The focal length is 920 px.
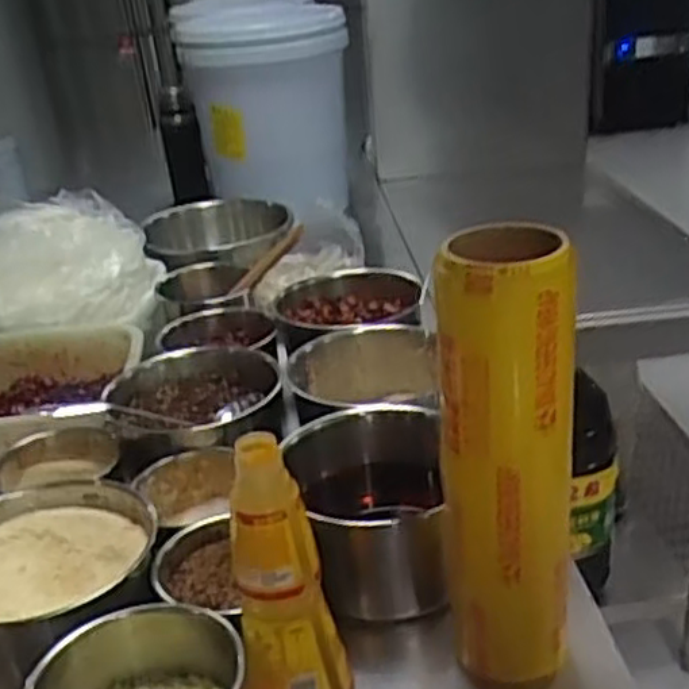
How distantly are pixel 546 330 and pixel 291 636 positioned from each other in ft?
0.927

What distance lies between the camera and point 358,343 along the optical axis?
1.122 meters

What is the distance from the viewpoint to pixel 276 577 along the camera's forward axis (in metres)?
0.621

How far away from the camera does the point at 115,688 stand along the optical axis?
716 mm

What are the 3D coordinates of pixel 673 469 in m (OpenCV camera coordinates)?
(0.783, 0.297, 2.154)

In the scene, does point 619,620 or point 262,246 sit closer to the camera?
point 262,246

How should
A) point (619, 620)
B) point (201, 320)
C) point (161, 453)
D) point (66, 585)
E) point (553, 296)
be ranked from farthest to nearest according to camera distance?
point (619, 620) → point (201, 320) → point (161, 453) → point (66, 585) → point (553, 296)

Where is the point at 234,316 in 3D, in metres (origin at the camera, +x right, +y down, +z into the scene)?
(-0.149, -0.036, 1.260)

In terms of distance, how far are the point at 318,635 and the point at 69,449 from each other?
467 mm

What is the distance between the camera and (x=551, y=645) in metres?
0.723

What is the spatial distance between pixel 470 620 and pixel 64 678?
33.0 centimetres

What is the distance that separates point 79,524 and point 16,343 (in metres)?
0.482

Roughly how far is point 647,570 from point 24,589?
1.692 meters

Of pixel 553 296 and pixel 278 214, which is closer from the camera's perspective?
pixel 553 296

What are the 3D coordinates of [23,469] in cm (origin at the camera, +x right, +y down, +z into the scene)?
(-35.0, 13.7, 99.9)

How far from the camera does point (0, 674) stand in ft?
2.467

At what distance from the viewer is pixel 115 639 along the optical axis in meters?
0.697

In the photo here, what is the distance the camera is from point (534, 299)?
1.973 feet

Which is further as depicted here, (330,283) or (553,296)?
(330,283)

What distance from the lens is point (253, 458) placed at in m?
0.606

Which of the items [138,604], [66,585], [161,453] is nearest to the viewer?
[138,604]

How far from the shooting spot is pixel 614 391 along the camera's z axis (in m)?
1.863

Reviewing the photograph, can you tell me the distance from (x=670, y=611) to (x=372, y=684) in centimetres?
118.7
